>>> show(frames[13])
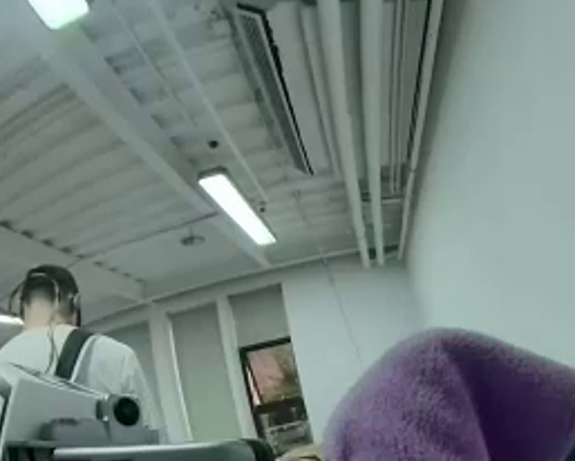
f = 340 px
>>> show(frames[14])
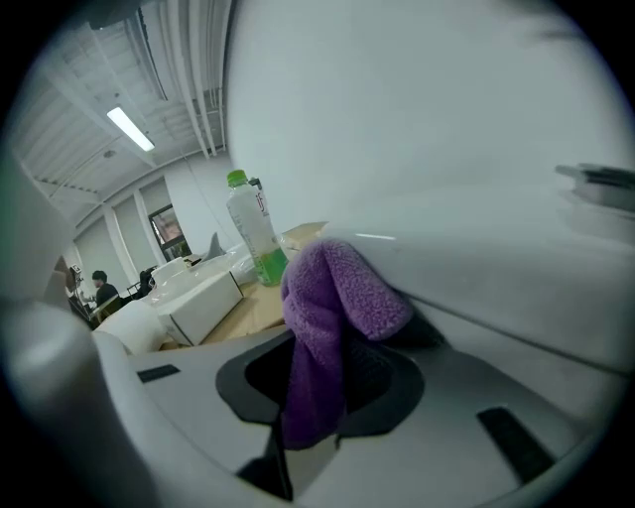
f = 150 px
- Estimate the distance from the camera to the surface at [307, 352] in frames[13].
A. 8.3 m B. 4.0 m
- B
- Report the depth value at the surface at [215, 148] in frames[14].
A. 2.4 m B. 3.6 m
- A
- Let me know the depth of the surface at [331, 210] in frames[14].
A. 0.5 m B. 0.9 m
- A
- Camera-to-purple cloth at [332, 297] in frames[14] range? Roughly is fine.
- 0.1 m
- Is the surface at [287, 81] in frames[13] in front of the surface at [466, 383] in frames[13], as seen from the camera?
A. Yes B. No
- B
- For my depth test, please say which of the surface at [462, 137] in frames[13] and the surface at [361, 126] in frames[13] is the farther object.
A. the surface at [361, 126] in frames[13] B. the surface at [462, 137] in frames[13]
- A
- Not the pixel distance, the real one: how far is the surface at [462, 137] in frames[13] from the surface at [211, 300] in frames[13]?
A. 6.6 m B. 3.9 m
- B
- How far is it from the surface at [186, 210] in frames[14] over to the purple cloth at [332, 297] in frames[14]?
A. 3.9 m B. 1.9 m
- A
